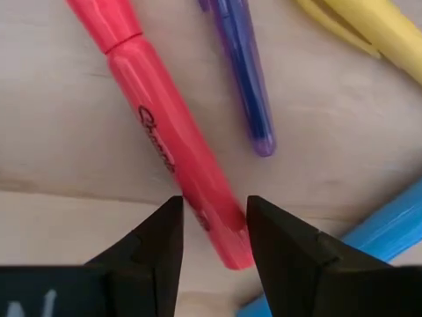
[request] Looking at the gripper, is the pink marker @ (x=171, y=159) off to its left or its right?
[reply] Should be left.
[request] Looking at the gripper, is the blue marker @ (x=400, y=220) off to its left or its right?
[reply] Should be right.
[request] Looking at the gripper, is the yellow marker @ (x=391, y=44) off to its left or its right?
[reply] Should be right.
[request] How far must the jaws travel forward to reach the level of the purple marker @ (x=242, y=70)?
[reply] Close to 8 mm.
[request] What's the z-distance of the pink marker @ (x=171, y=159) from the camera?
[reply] I'd estimate 101 mm.
